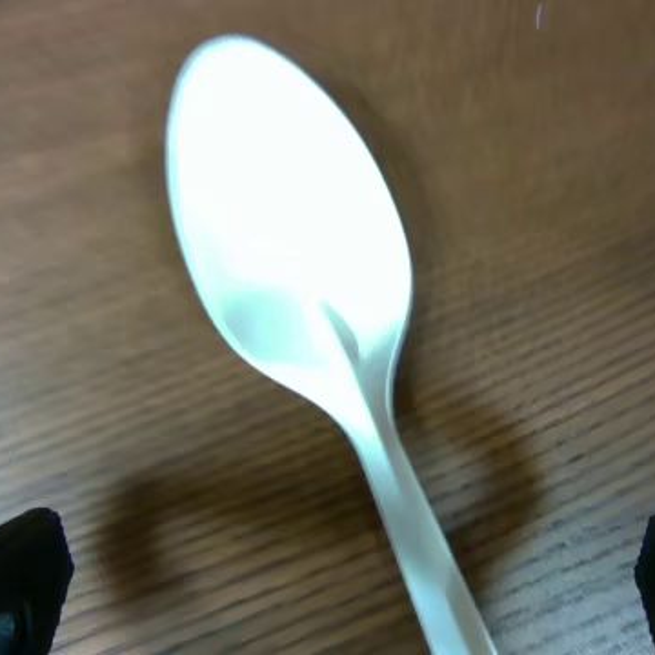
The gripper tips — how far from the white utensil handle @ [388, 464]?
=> Distance is 0.016 m.
